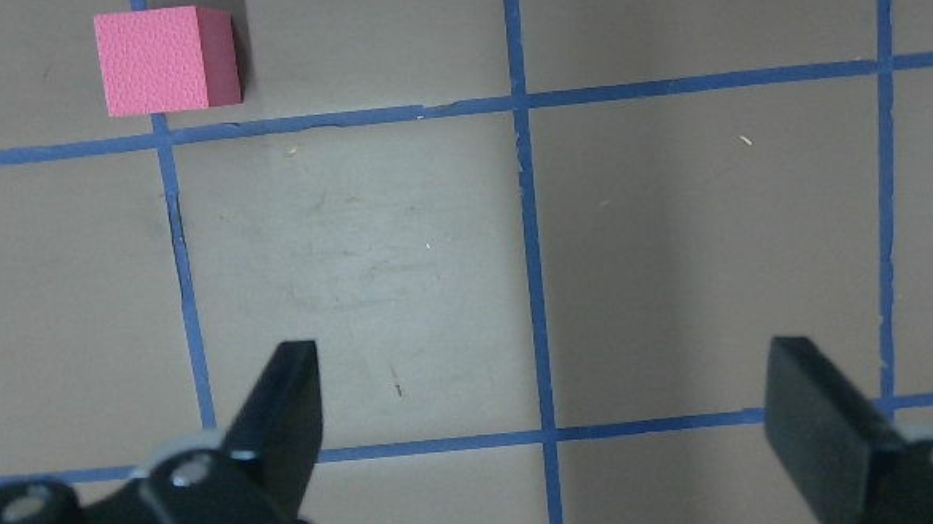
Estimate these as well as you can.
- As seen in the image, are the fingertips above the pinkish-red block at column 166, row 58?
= no
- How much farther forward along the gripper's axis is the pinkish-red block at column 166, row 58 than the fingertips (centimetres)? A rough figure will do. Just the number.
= 28
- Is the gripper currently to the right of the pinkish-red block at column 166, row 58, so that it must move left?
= yes
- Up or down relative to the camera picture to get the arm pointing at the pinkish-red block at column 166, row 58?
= up
